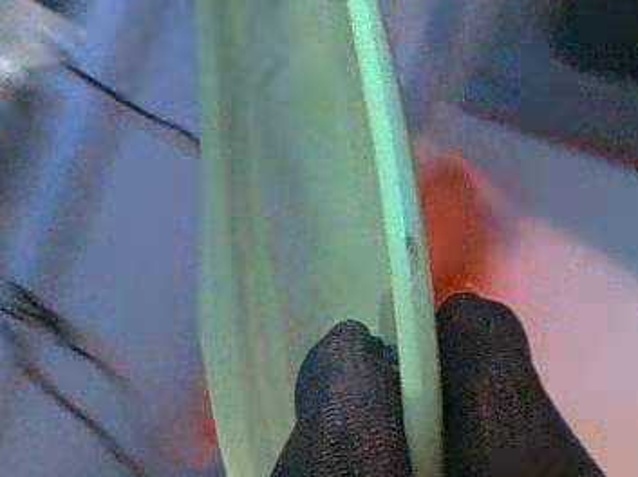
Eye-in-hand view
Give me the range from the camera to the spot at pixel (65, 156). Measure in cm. 49.6
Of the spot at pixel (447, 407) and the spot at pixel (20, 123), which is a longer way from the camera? spot at pixel (20, 123)
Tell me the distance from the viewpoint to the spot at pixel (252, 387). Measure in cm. 19.6
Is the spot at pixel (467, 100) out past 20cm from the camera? yes
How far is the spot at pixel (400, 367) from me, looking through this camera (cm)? 7.5
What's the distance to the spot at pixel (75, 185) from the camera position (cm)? 50.3
